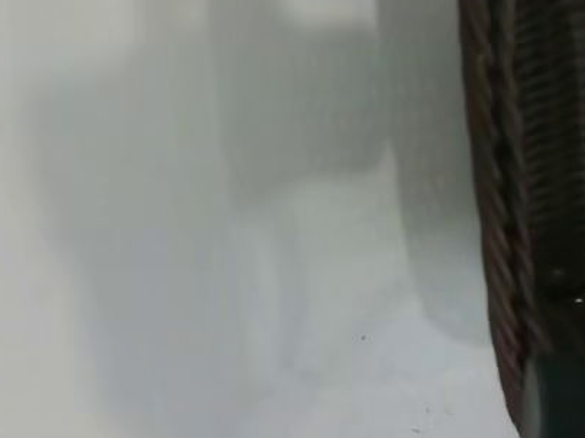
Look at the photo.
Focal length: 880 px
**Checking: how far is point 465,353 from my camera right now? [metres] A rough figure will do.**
0.40 m.

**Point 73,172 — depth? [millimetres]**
363 mm.

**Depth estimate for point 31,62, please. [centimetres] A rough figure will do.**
35 cm.

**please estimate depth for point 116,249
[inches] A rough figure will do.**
15 in.

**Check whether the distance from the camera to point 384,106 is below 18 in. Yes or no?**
Yes.

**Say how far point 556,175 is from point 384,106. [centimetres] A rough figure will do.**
8 cm.

